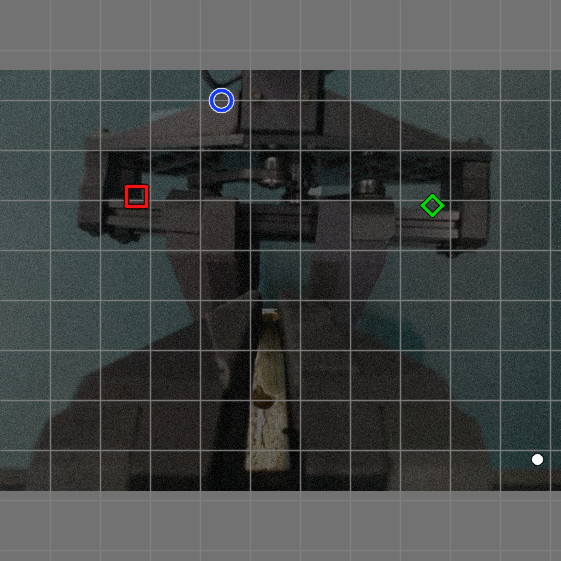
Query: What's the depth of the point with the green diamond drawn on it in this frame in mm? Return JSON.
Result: {"answer_mm": 309}
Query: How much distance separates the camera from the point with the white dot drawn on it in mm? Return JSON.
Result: {"answer_mm": 218}
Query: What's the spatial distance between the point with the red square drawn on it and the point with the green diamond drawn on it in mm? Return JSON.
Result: {"answer_mm": 161}
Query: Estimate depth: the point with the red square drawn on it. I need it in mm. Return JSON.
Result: {"answer_mm": 231}
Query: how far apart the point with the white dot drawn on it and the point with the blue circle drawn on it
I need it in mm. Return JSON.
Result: {"answer_mm": 179}
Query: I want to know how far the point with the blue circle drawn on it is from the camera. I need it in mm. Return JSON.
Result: {"answer_mm": 200}
